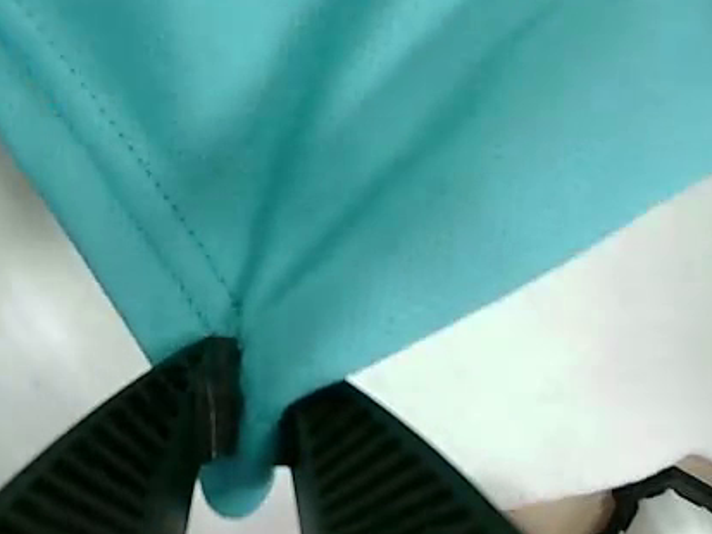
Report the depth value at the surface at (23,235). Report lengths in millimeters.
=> Around 166 millimeters.
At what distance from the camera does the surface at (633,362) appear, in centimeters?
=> That's 21.5 centimeters.
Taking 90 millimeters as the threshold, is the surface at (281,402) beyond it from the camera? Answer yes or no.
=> Yes.
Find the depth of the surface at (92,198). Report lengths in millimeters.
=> It's 139 millimeters away.
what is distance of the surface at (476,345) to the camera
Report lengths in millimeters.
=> I'd estimate 204 millimeters.
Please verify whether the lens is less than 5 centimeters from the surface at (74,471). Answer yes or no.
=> No.
